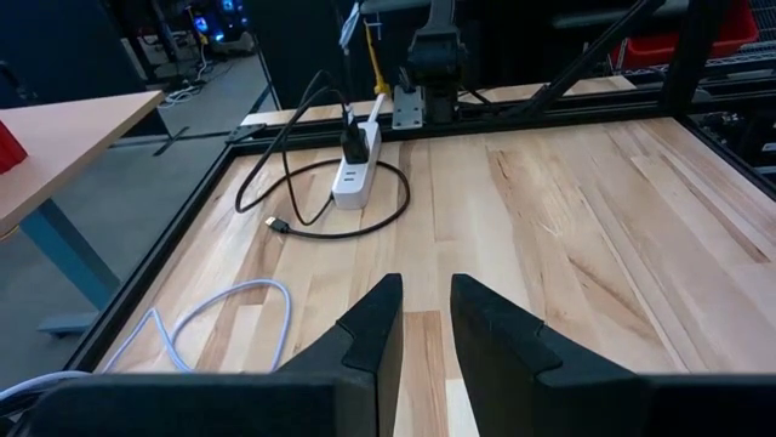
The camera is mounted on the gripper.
How far forward is the white socket block at [352, 187], measured from the fingertips along where the gripper points?
40.4 cm
So is the white socket block at [352, 187] left of the fingers, or right of them?
left
